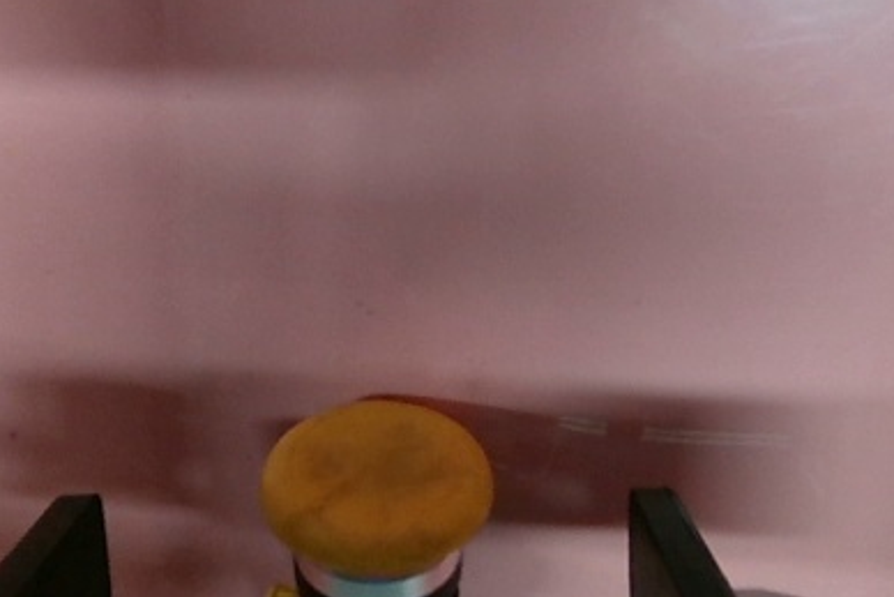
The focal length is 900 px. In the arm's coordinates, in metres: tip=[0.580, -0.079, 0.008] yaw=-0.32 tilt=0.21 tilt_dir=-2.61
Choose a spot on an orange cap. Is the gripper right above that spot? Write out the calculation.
Orange cap: at (374, 487)
Where the gripper would land: (371, 521)
Error right in the picture ≈ 0.004 m
Error up in the picture ≈ 0.015 m
Picture right, in the arm's axes = (cos(yaw), sin(yaw)) = (cos(-0.32), sin(-0.32)) = (0.949, -0.315)
Picture up, in the arm's axes = (-sin(yaw), cos(yaw)) = (0.315, 0.949)
Move = error right × picture right + error up × picture up = 0.004 × (0.949, -0.315) + 0.015 × (0.315, 0.949) = (0.009, 0.013) m
New position = tip + move = (0.580, -0.079) + (0.009, 0.013) = (0.589, -0.066) m
Length of the move = √(0.009² + 0.013²) = 0.016 m
Lined up (within 0.02 m)? 0.016 < 0.02, so yes
